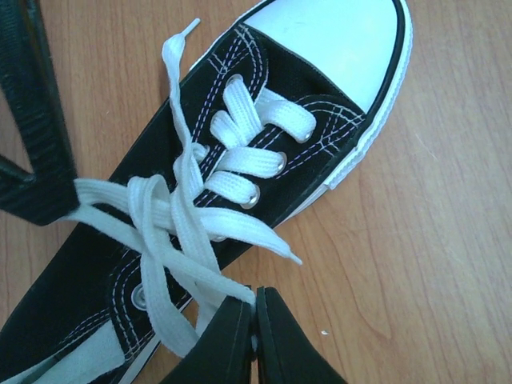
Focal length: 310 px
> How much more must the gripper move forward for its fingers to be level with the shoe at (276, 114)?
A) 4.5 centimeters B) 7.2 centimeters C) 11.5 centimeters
A)
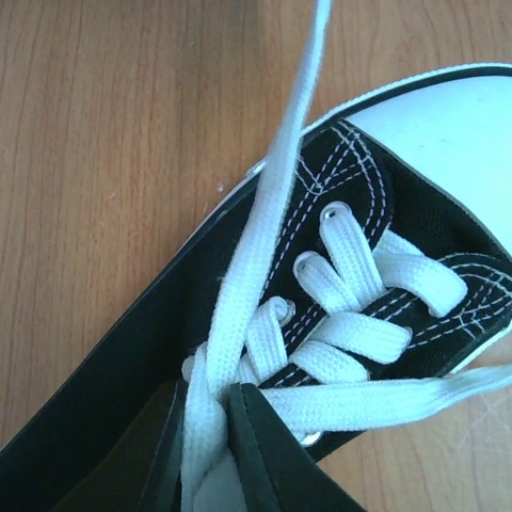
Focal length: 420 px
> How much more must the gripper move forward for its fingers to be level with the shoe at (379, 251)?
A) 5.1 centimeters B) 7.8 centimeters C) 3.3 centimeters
C)
